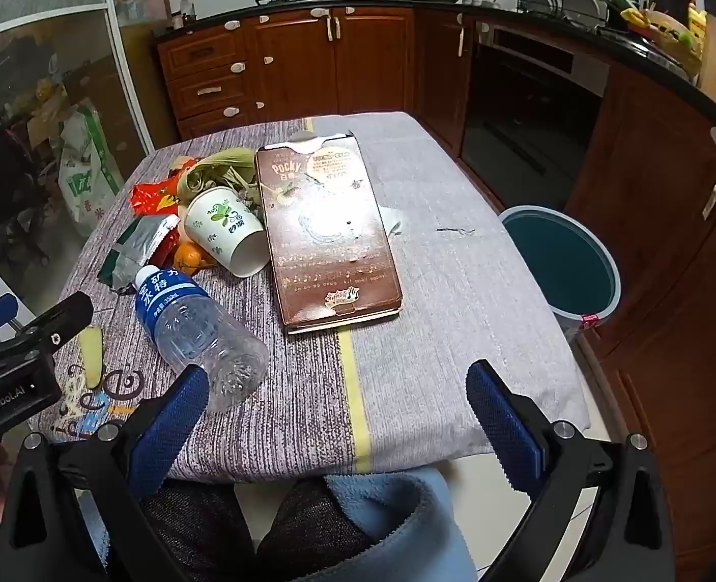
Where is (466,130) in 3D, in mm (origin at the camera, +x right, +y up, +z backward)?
(441, 626, -1073)

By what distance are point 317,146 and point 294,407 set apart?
24.2 centimetres

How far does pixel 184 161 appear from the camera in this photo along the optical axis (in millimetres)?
426

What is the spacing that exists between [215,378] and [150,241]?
187 millimetres

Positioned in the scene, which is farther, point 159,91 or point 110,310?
point 159,91

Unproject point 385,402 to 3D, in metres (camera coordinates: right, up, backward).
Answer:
(0.021, -0.082, -0.221)

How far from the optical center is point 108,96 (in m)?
0.706

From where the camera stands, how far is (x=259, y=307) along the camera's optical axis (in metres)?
0.278

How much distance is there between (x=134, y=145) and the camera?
2.996 ft

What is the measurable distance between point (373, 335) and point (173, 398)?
193 mm

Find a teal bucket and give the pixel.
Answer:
(561, 265)

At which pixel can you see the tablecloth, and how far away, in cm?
(444,357), 24.5 cm

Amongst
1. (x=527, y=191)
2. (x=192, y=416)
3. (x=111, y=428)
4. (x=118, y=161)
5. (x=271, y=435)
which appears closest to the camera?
(x=111, y=428)

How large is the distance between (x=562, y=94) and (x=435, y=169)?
0.532 m

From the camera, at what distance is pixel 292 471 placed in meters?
0.191

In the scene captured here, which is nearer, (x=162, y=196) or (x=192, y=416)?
(x=192, y=416)

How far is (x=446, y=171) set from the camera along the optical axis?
1.387ft

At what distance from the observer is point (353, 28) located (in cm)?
106.5

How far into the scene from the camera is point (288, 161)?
0.283m
